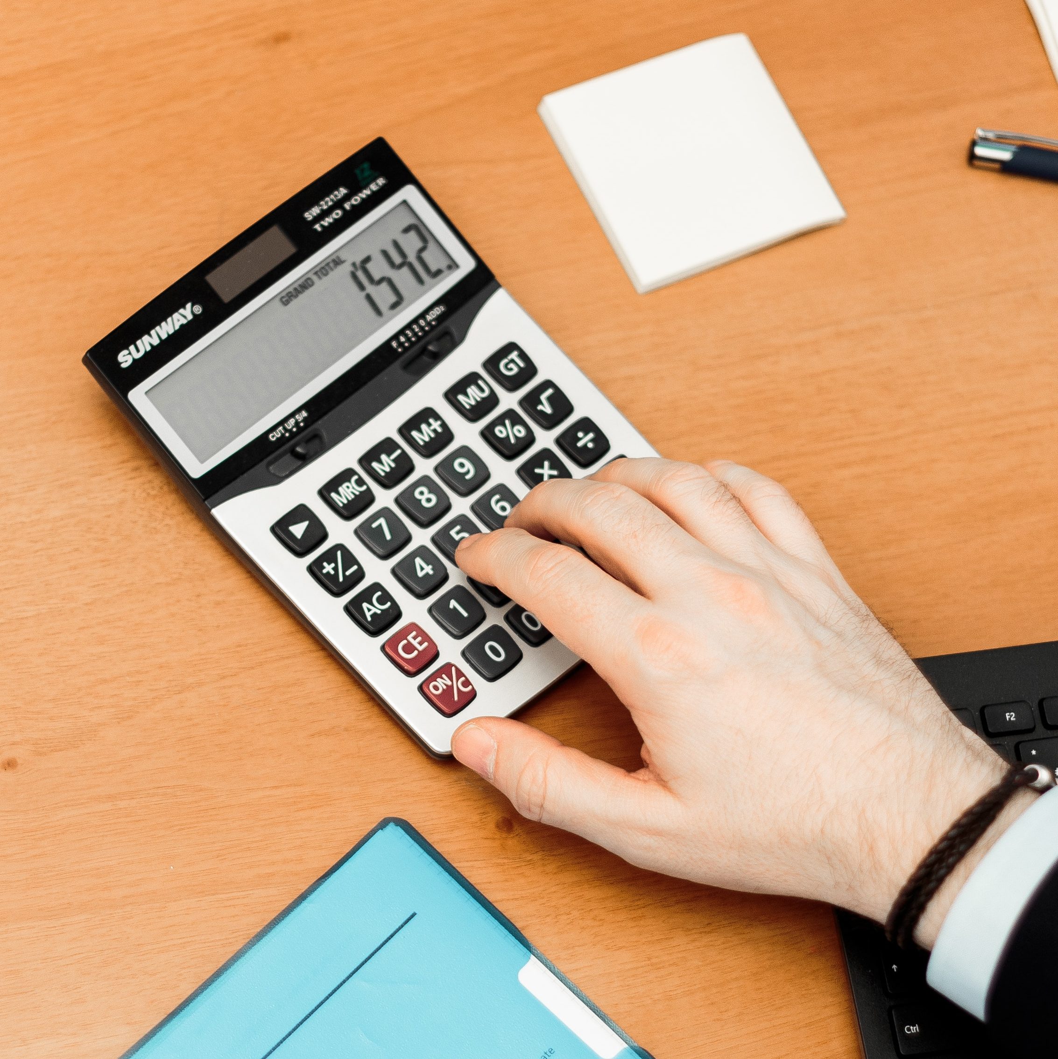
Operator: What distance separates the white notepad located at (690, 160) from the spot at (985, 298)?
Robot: Somewhere around 11.8 centimetres.
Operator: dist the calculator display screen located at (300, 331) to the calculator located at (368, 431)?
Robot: Around 4.1 centimetres, point to point.
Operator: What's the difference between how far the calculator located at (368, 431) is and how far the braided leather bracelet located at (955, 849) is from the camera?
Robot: It's 7.3 centimetres farther away.
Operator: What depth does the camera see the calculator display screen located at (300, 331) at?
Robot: It's 52.5 centimetres away.
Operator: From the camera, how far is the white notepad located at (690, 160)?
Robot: Maybe 57.0 centimetres.
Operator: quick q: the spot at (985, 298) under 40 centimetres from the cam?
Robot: No.
